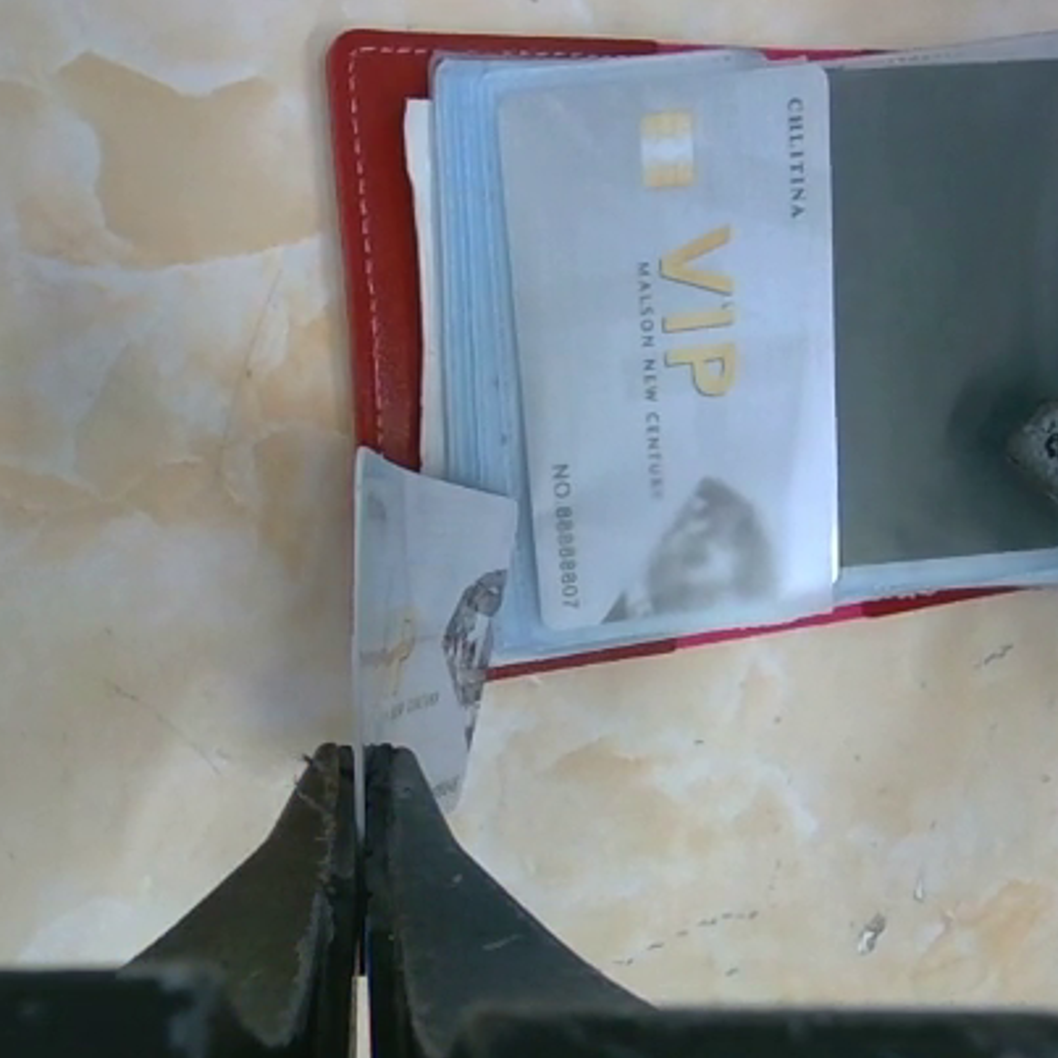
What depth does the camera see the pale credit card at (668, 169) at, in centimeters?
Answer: 18.0
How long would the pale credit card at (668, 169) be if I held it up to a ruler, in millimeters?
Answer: 90
